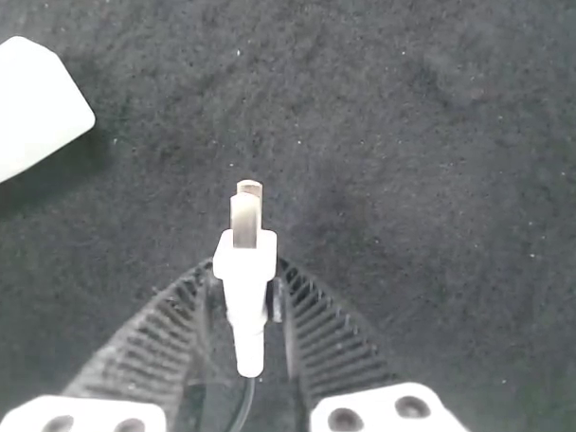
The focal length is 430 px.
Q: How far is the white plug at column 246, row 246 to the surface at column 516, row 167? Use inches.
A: 4.3in
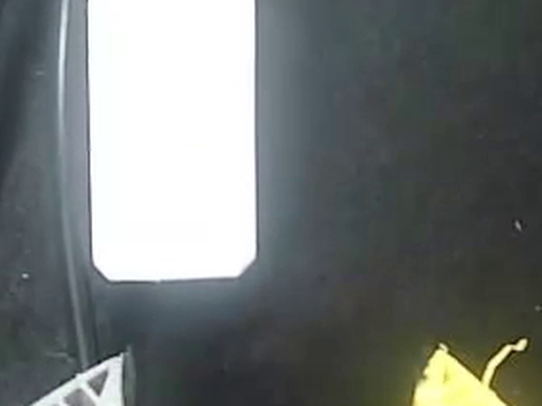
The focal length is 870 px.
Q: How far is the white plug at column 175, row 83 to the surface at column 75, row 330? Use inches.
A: 1.8in
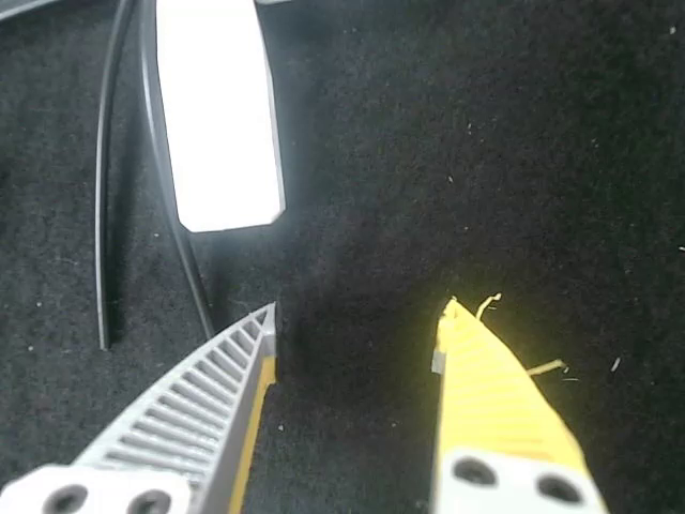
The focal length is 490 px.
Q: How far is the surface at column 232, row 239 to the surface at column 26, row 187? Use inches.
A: 2.2in
